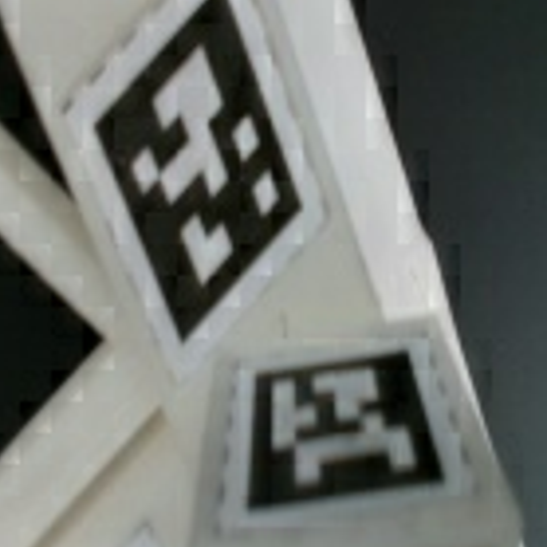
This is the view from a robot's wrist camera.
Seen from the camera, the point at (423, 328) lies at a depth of 8.4 centimeters.
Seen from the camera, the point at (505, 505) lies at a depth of 6.1 centimeters.
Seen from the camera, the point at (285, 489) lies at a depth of 6.4 centimeters.
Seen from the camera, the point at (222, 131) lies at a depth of 8.5 centimeters.
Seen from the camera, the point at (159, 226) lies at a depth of 8.6 centimeters.
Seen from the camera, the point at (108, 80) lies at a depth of 8.4 centimeters.
